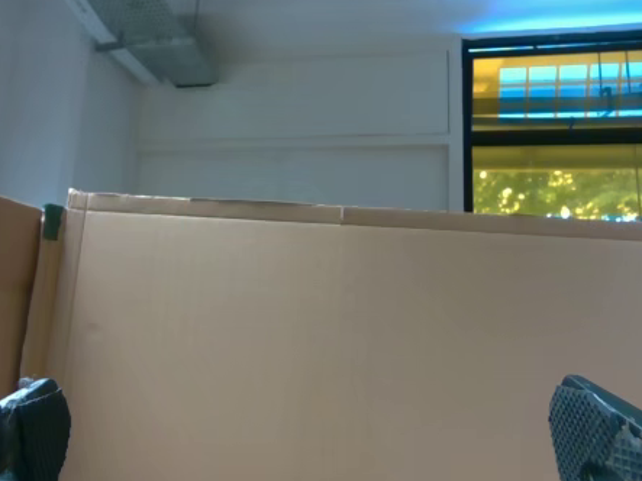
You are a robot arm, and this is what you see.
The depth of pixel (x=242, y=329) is 82cm.
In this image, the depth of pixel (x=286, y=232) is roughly 83cm.
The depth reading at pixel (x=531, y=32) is 240cm.
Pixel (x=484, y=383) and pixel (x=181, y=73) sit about 252cm from each other.
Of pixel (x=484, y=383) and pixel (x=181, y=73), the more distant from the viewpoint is pixel (x=181, y=73).
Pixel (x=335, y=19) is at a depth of 242cm.
